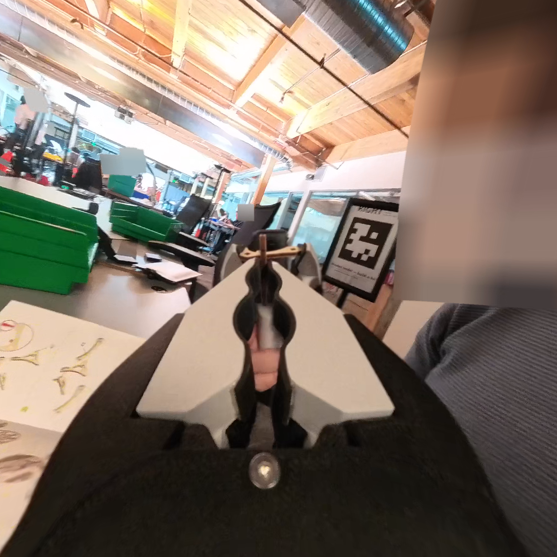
Query: the depth at the instruction sheet at 31,360, in meters?
Result: 0.208
Query: Say the depth of point 31,194. Report lengths in meters.
Result: 1.110
Query: please estimate depth for the framed marker sign at 362,248
Report lengths in meters.
Result: 0.912
Query: Find the depth of point 537,387. Report lengths in meters.
Result: 0.210
Query: From where this photo was taken, how far away is the thin curved wooden strip at 280,253, in meters?
Result: 0.162
Query: distance point 325,49 and the instruction sheet at 31,360
Report lengths in meters.
Result: 4.749
Query: Depth estimate for point 523,393, please. Report lengths in meters.
Result: 0.214
